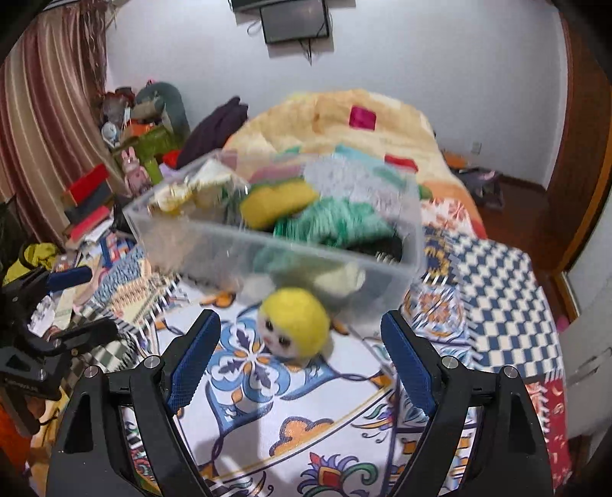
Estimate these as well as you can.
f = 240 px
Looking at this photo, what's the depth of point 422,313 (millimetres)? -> 173 millimetres.
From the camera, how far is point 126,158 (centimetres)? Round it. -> 87 centimetres.
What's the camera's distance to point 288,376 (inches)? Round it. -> 6 inches.
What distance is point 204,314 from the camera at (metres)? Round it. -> 0.10 metres.
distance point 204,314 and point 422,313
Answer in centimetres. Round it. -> 16 centimetres.
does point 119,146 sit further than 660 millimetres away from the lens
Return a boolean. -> True
